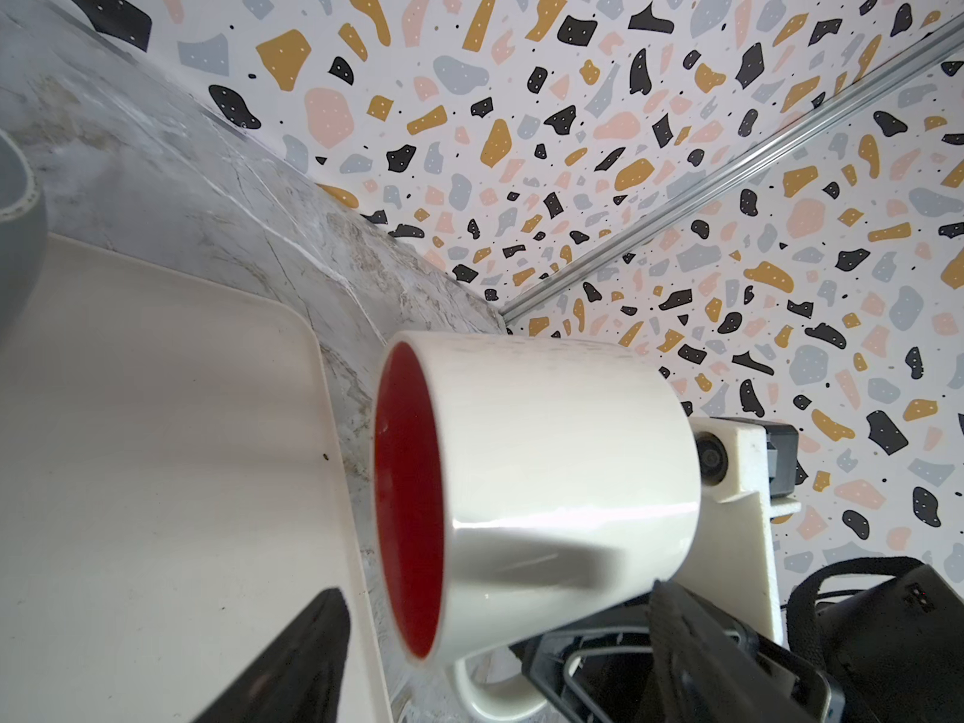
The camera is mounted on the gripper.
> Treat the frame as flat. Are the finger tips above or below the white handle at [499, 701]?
above
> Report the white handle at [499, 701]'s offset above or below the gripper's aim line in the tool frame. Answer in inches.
down 2.0 in
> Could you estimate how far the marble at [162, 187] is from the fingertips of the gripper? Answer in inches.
~15.0 in
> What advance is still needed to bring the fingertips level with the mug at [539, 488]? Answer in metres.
~0.007 m
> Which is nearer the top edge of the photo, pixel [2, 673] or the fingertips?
the fingertips
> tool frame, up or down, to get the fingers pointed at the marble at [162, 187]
up
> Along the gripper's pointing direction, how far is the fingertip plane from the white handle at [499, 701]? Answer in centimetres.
~0.7 cm
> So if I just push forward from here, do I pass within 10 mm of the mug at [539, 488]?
no
